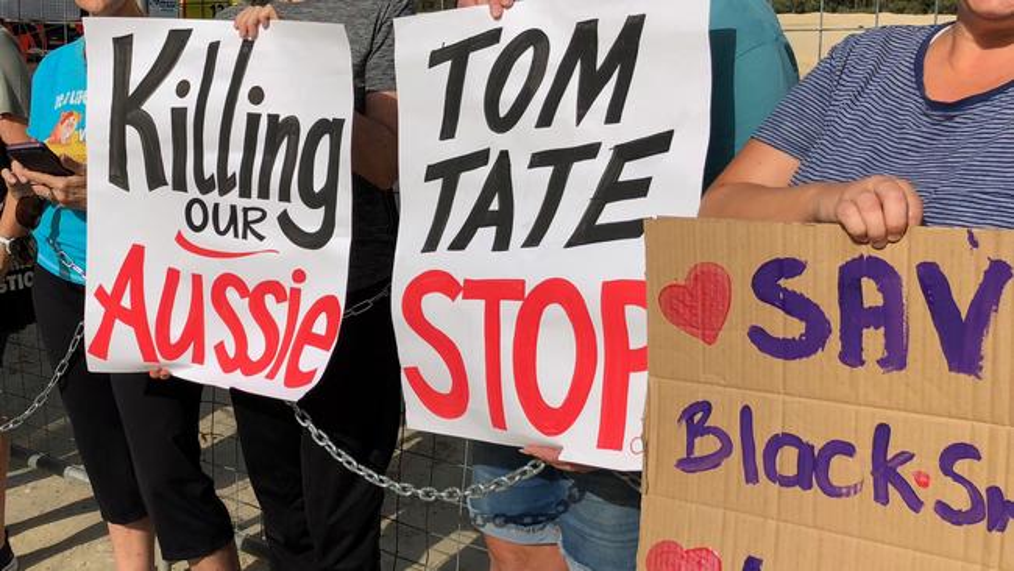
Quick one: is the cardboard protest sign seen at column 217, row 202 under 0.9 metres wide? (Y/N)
Y
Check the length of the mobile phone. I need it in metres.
0.14 metres
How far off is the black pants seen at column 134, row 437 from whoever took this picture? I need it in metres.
3.02 metres
